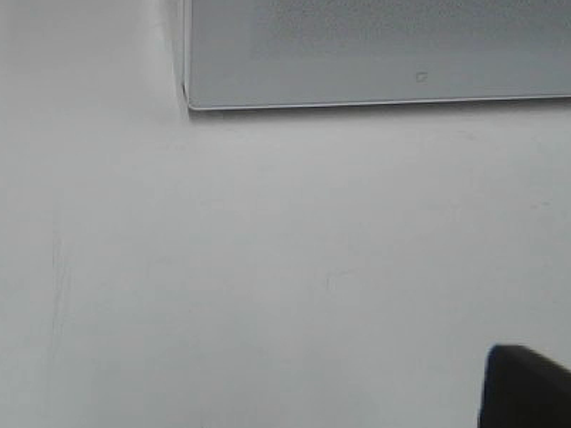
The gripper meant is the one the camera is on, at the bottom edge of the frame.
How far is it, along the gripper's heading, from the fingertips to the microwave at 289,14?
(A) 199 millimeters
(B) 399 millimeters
B
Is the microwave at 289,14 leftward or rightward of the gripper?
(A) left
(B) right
B
